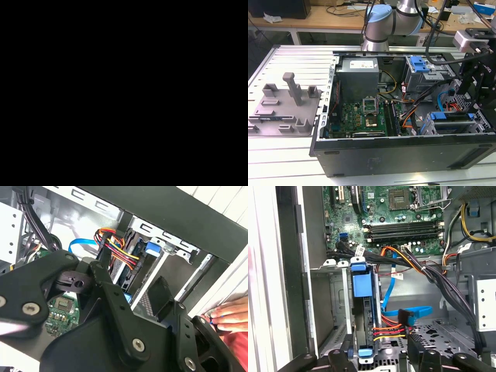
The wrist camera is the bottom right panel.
distance camera to the disk at (363, 317) - 191mm.
distance camera to point (456, 330) - 289mm.
distance camera to point (381, 274) - 337mm.
distance camera to the motherboard at (395, 213) - 319mm.
distance camera to point (332, 334) - 303mm.
distance camera to point (457, 222) - 319mm.
depth of point (288, 261) - 168mm.
point (350, 226) distance from lens - 321mm.
